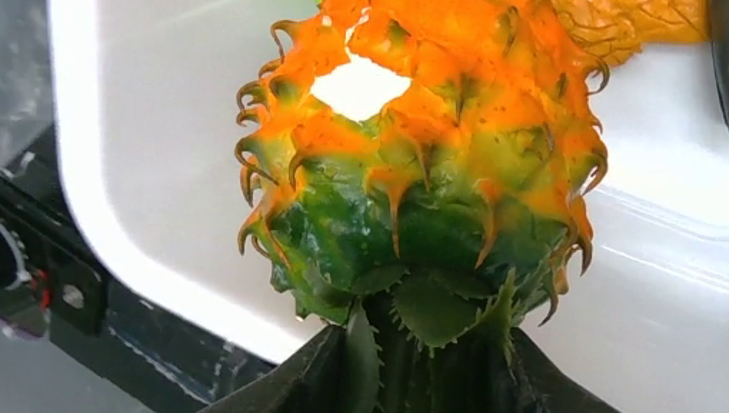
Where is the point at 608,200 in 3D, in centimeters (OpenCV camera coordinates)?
(11.8, -0.3, 28.9)

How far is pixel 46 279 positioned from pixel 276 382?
1.622 feet

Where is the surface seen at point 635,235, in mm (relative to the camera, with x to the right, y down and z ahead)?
(132, 13, 287)

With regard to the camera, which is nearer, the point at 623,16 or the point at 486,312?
the point at 486,312

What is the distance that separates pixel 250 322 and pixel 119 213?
6.7 centimetres

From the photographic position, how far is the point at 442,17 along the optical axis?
0.138 meters

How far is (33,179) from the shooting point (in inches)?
19.95

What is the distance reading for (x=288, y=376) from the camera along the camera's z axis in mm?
106

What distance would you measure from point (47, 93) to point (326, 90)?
39.3 centimetres

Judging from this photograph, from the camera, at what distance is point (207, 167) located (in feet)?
0.923

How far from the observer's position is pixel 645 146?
273 millimetres

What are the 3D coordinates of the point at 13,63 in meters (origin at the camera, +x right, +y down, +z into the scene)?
(-0.240, -0.097, 0.477)

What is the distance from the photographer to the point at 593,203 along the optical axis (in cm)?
29.3

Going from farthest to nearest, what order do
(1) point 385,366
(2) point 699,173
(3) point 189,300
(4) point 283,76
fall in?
(2) point 699,173
(3) point 189,300
(4) point 283,76
(1) point 385,366

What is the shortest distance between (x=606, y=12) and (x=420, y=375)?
0.196 meters

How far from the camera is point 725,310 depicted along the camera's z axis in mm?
274

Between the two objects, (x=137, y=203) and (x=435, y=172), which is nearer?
(x=435, y=172)

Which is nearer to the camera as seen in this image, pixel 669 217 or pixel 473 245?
pixel 473 245

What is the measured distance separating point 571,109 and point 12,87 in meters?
0.459

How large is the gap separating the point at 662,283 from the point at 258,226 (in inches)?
8.88

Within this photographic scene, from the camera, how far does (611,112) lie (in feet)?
0.909

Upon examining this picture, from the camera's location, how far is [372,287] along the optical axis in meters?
0.126

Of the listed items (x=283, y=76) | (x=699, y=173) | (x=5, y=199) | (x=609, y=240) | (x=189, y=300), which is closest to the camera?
(x=283, y=76)
